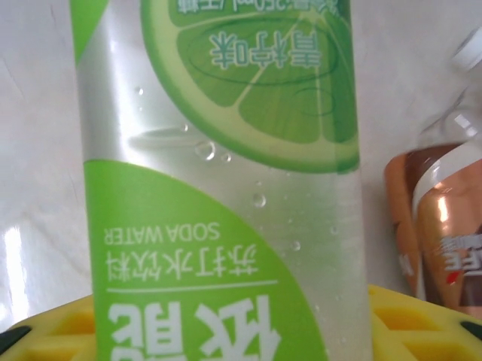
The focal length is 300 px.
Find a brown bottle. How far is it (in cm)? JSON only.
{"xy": [437, 226], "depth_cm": 16.4}
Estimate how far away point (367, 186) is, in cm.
22.6
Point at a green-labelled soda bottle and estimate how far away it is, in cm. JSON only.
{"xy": [218, 187], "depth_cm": 4.8}
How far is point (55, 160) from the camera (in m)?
0.21
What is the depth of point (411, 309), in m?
0.07
